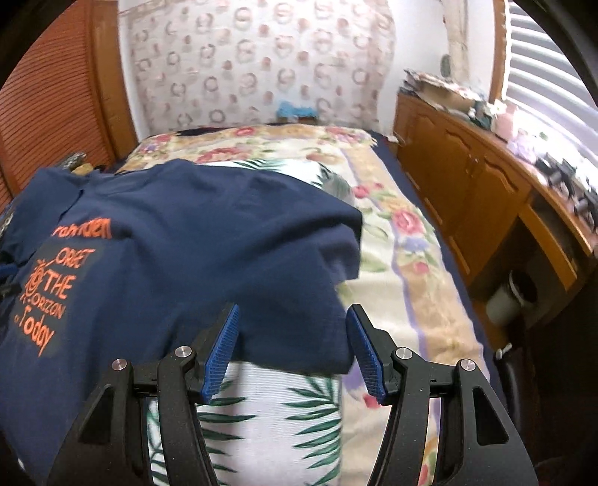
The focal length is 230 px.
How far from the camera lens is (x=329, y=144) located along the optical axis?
41.08 inches

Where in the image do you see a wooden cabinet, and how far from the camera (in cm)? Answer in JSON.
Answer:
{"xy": [486, 187], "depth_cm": 76.8}

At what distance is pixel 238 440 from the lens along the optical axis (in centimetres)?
9.4

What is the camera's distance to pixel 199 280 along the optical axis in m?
0.16

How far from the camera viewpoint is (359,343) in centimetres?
9.1

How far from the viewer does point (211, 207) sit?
0.23 m

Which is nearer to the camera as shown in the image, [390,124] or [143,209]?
[143,209]

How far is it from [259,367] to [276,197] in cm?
16.1

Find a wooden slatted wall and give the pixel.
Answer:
[48, 93]

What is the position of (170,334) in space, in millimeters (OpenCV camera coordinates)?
(-81, 57, 130)

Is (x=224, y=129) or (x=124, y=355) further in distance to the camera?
(x=224, y=129)

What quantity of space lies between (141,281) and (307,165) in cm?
24.0

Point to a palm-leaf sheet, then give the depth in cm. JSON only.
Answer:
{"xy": [283, 411], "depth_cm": 10.7}

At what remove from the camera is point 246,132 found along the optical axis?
45.84 inches

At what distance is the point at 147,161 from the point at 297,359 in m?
1.29

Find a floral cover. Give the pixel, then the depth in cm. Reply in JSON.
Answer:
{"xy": [392, 243], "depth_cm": 56.5}

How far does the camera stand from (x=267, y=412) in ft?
0.35

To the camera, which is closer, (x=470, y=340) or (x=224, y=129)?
(x=470, y=340)

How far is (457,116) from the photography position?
37.38 inches

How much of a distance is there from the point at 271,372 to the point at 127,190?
0.33 meters

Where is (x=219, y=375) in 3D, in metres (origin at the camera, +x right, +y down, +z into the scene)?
(-0.028, 0.049, 0.076)
